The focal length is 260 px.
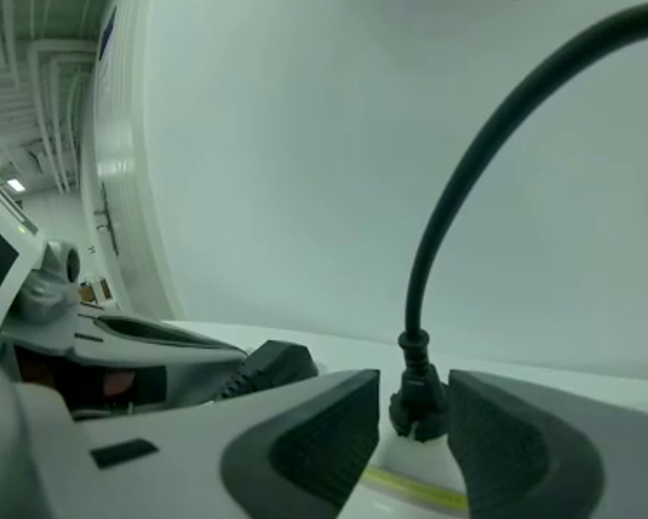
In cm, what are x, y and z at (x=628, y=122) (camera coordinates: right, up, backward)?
(13.7, 6.6, -5.8)

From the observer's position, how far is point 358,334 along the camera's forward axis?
244 mm

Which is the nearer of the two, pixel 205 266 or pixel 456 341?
pixel 456 341

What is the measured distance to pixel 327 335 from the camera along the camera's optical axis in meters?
0.273

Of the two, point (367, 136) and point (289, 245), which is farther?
point (289, 245)

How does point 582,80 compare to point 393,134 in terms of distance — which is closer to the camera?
point 582,80

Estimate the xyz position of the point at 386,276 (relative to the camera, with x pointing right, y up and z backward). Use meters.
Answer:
(0.047, -0.014, -0.197)

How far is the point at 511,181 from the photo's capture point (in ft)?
0.370

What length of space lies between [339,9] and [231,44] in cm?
13.2

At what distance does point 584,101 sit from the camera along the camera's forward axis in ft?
0.231

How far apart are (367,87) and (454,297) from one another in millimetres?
155

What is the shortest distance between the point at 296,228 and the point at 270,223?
3.5cm

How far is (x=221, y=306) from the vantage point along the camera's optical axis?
407 mm

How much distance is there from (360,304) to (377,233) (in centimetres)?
7.1

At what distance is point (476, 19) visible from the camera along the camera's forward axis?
9.0cm

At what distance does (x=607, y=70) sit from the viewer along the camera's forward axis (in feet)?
0.184

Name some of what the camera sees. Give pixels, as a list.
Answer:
- black cord (621, 28)

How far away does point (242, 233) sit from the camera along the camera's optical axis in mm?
297
